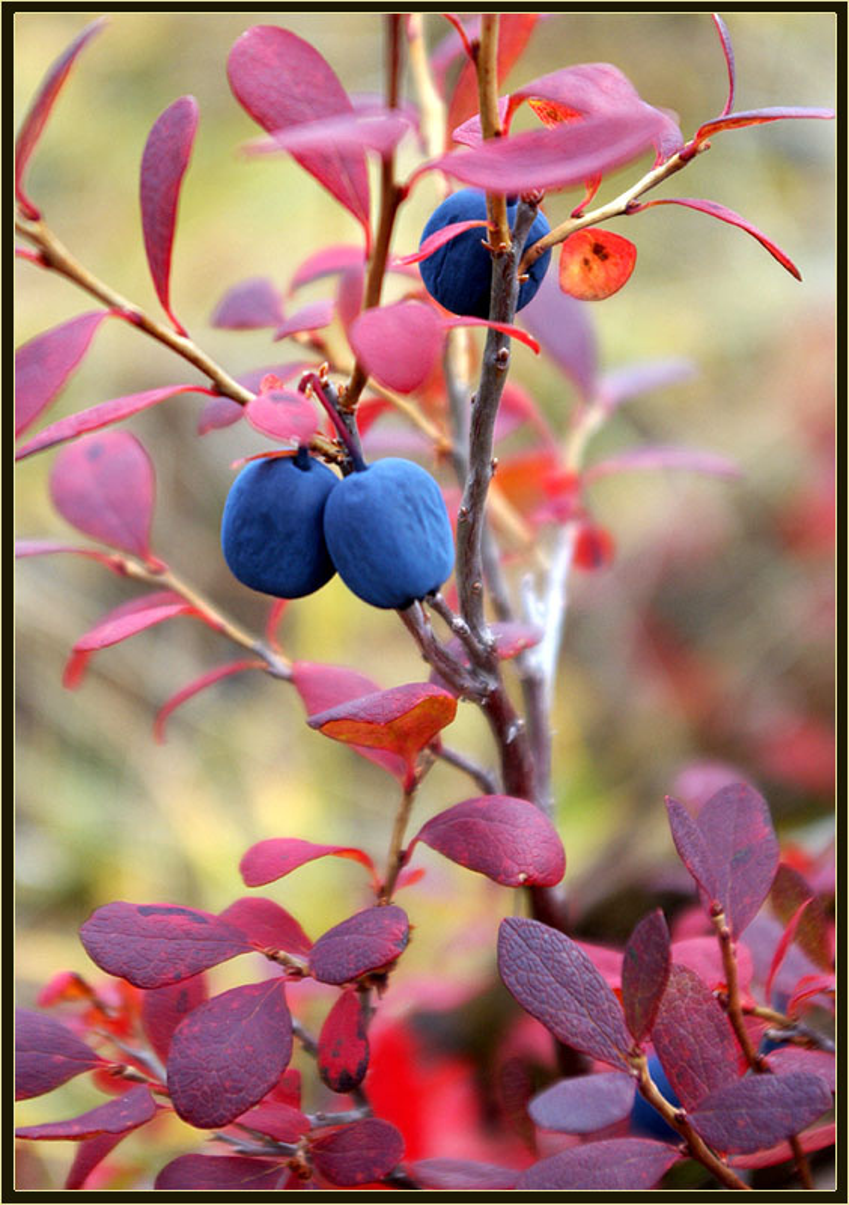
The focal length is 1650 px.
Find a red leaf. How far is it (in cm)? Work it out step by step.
Position in the image: (164, 190)
Edge pixels: (173, 103), (176, 329)
Size in the image = √((176 − 173)² + (329 − 103)²) = 226 px
Actual size ≈ 1.6 cm
Depth = focal length × actual size ÷ size in the image = 1650 × 1.6 ÷ 226 = 11.7 cm
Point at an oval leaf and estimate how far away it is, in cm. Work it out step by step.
Position in the image: (158, 942)
Edge pixels: (80, 939), (250, 945)
Size in the image = √((250 − 80)² + (945 − 939)²) = 170 px
Actual size ≈ 1.2 cm
Depth = focal length × actual size ÷ size in the image = 1650 × 1.2 ÷ 170 = 11.6 cm
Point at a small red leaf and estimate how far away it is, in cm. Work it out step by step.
Position in the image: (44, 112)
Edge pixels: (18, 204), (98, 17)
Size in the image = √((98 − 18)² + (204 − 17)²) = 203 px
Actual size ≈ 1.3 cm
Depth = focal length × actual size ÷ size in the image = 1650 × 1.3 ÷ 203 = 10.6 cm
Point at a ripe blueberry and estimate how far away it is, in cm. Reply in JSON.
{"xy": [389, 533], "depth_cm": 10.7}
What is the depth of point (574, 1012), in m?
0.111
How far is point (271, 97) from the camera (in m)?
0.106
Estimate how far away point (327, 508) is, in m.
0.109
